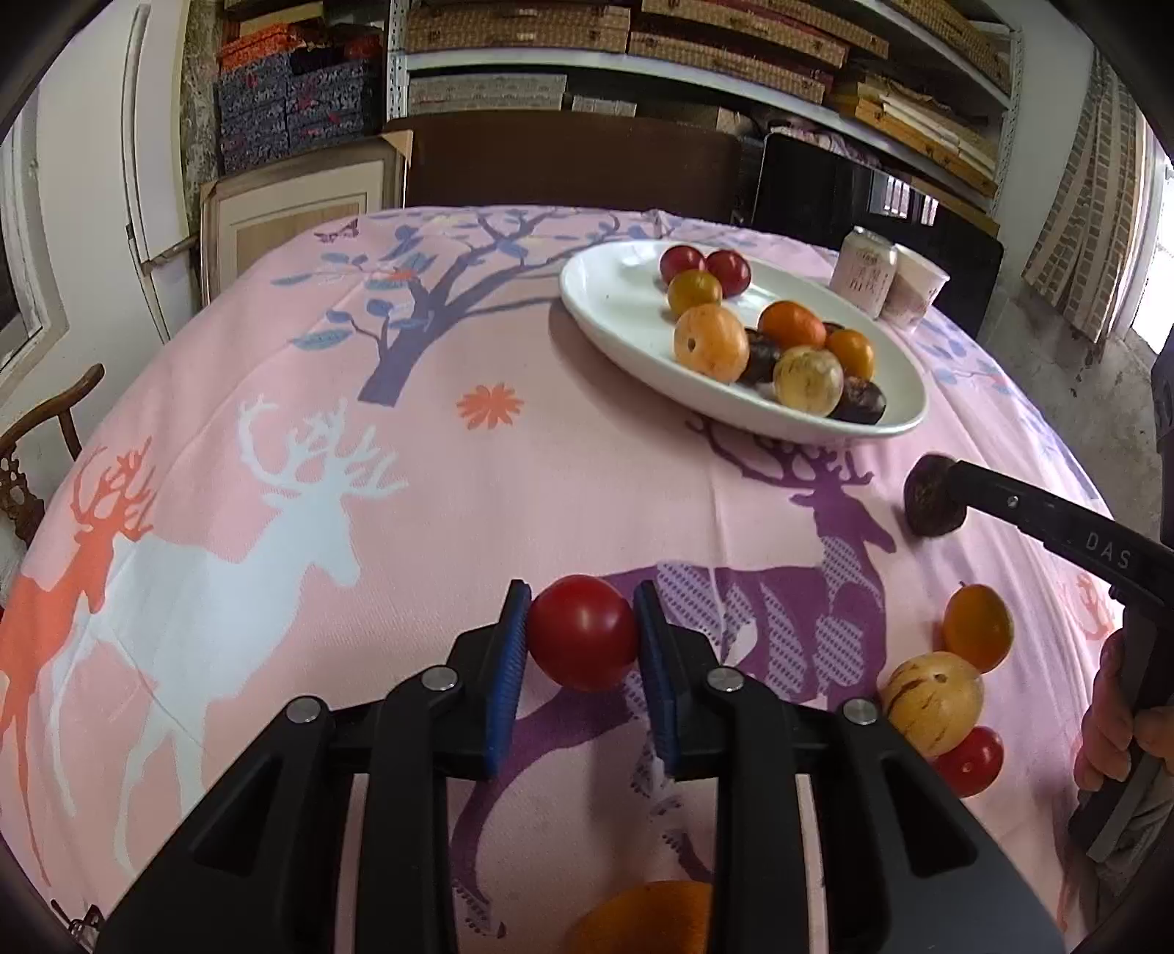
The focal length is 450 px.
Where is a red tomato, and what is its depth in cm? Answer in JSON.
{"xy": [580, 627], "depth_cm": 10.2}
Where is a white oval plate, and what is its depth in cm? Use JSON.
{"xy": [613, 289], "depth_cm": 31.0}
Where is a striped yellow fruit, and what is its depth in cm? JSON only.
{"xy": [931, 700], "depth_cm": 10.0}
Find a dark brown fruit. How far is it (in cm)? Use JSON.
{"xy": [931, 511], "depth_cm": 16.8}
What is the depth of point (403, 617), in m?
0.14
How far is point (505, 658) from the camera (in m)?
0.08
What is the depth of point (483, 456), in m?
0.20
